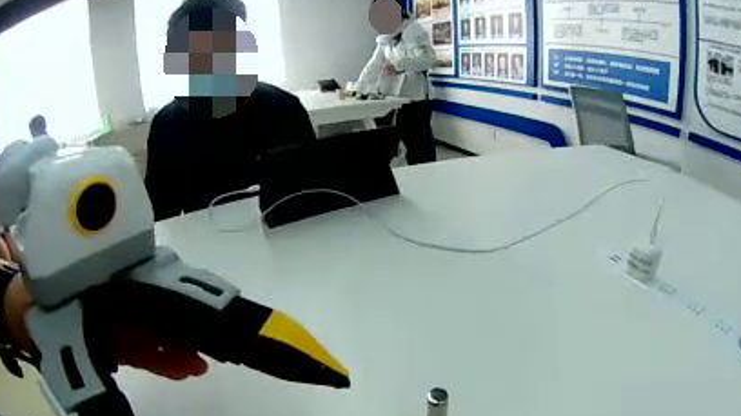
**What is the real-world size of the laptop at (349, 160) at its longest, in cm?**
21.4

